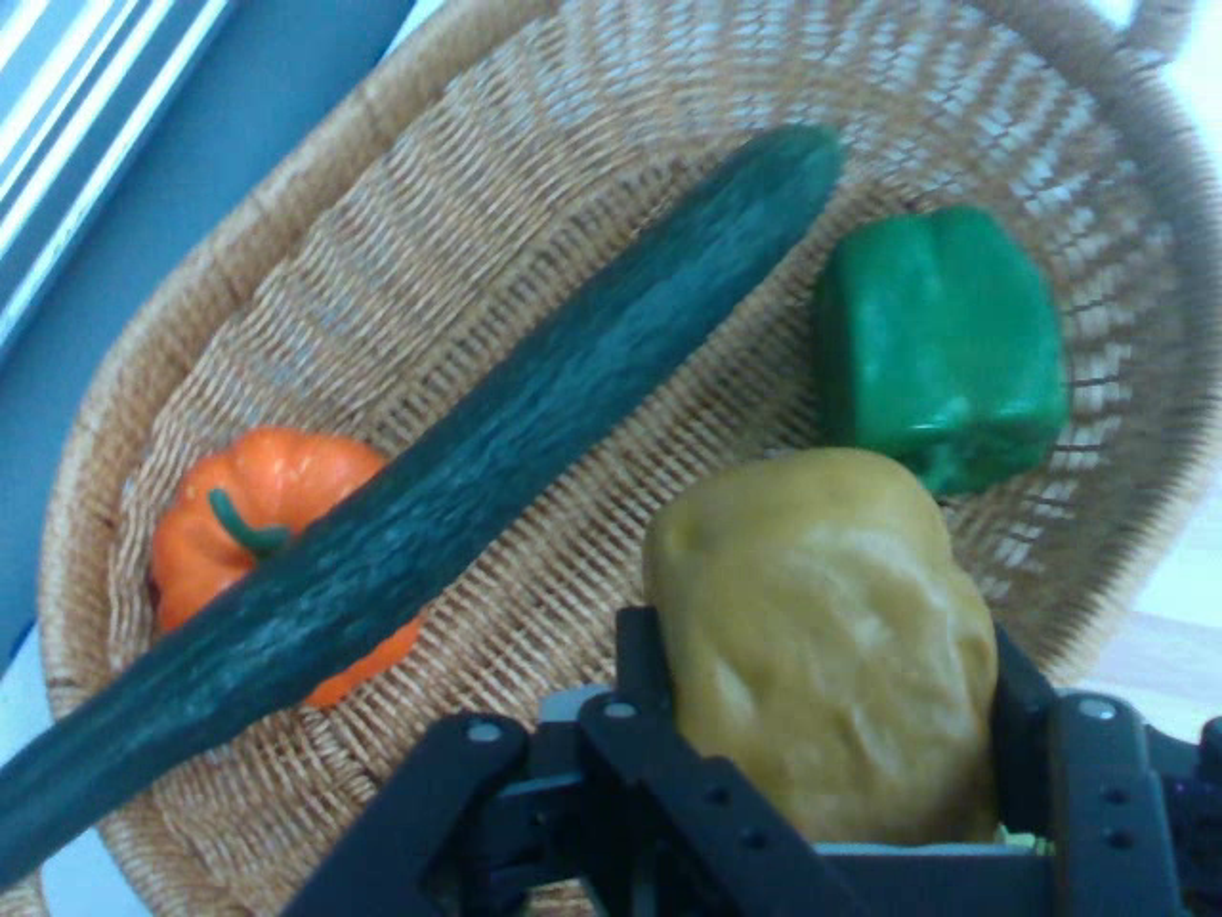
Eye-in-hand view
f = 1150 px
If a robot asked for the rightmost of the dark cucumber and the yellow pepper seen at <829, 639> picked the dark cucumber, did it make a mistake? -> yes
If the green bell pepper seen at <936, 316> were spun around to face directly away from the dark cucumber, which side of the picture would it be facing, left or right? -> right
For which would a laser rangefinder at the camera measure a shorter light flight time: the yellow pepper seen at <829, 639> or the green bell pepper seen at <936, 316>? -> the yellow pepper
